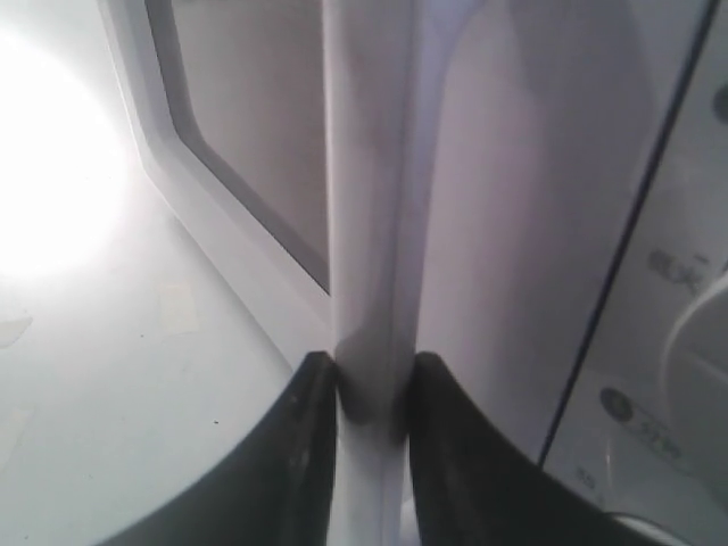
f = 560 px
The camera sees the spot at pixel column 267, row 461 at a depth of 76 millimetres.
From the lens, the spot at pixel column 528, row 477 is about 75 millimetres away.
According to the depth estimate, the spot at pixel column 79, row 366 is 260 millimetres from the camera.
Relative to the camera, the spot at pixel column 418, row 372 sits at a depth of 107 millimetres.
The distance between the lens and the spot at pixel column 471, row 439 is 83 millimetres.
